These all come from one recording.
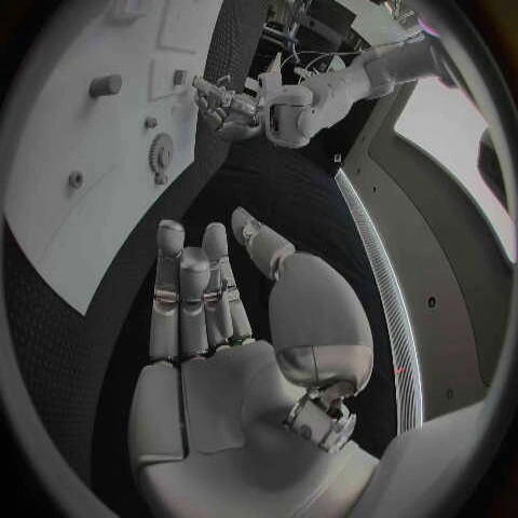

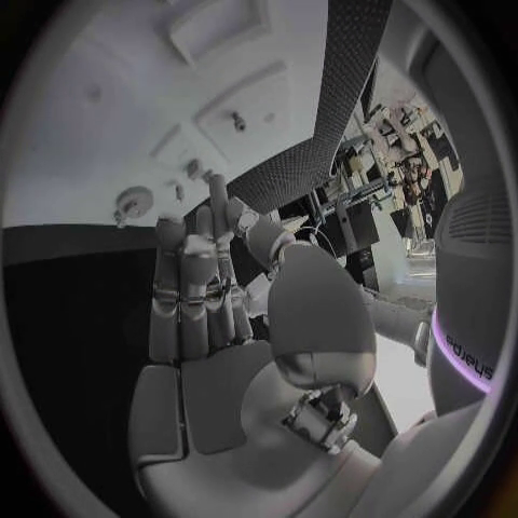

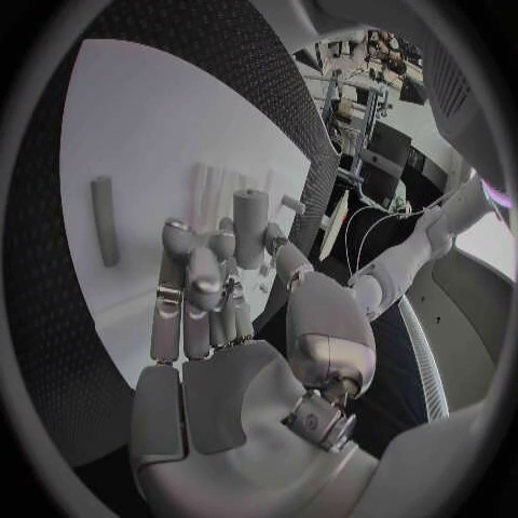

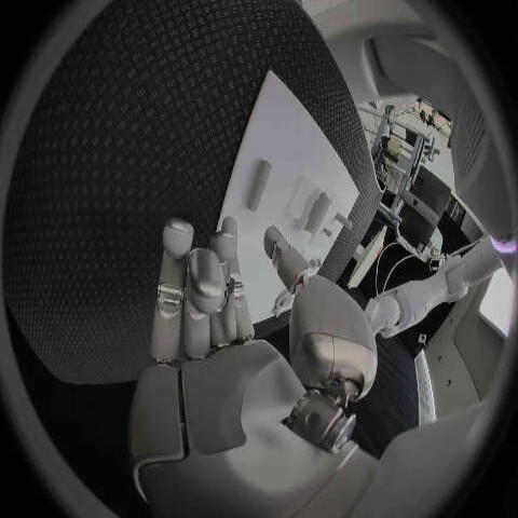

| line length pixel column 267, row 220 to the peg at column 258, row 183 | 6 cm |
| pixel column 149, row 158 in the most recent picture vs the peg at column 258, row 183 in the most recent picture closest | pixel column 149, row 158 in the most recent picture |
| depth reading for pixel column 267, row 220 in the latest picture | 21 cm |
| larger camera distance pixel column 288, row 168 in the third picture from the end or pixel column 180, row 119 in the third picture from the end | pixel column 288, row 168 in the third picture from the end |
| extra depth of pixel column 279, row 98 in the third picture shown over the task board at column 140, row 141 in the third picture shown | 8 cm |
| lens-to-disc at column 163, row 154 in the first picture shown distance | 22 cm |
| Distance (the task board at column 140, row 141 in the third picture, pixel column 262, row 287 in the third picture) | 30 cm |
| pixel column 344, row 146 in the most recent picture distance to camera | 22 cm |
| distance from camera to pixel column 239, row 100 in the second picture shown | 13 cm |
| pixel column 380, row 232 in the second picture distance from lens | 253 cm |
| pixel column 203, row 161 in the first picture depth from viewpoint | 45 cm |
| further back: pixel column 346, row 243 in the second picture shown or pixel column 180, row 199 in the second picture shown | pixel column 346, row 243 in the second picture shown |
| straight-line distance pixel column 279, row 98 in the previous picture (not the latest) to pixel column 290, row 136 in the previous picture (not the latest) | 6 cm |
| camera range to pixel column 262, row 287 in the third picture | 33 cm |
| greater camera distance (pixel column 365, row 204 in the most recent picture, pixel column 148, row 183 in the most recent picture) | pixel column 365, row 204 in the most recent picture |
